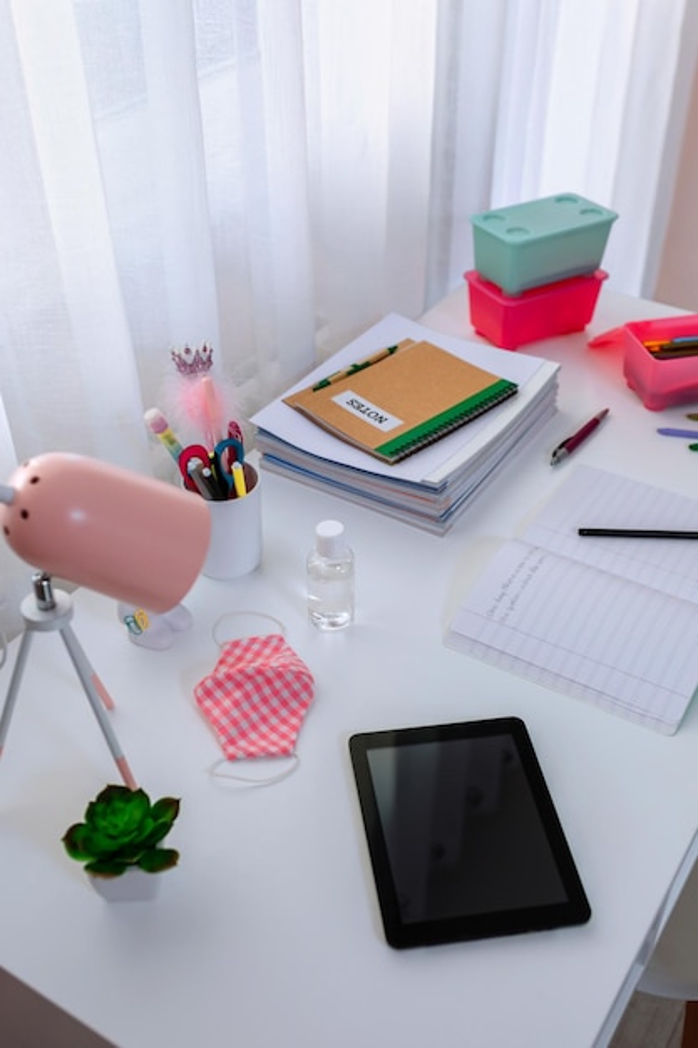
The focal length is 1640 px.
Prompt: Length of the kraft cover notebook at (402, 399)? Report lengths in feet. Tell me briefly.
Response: Looks like 0.8 ft.

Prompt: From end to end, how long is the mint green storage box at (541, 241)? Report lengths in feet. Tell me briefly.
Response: Probably 0.6 ft.

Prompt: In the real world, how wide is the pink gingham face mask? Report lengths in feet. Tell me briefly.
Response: roughly 0.4 ft

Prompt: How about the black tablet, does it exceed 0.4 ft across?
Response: Yes

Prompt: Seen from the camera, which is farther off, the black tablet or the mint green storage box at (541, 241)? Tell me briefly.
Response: The mint green storage box.

